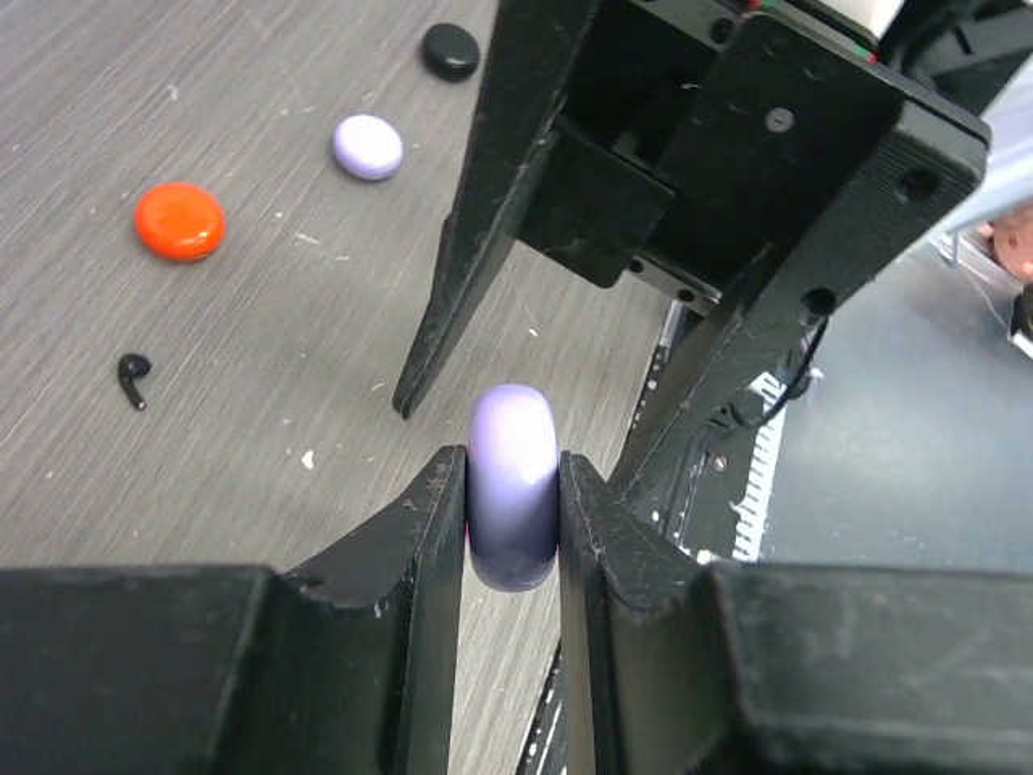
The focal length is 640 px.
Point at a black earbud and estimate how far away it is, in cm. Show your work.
Pixel: (134, 367)
Endpoints: (129, 401), (136, 353)
Apparent size = √((136 − 129)² + (401 − 353)²) = 49 px
Real size ≈ 2.7 cm
Depth = focal length × real size / apparent size = 640 × 2.7 / 49 = 35.3 cm
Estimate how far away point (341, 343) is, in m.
0.412
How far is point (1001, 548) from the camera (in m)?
0.574
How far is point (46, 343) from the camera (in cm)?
34.9
